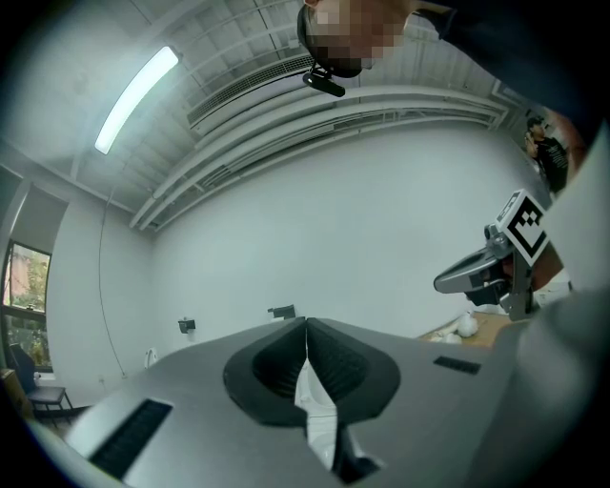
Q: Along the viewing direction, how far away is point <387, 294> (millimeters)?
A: 902 mm
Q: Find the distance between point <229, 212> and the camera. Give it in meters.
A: 1.518 m
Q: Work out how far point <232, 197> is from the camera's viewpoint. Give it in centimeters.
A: 158.0 cm
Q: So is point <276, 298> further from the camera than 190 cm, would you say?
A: no
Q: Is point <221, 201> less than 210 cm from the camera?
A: yes
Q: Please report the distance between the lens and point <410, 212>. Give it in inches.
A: 40.6 in
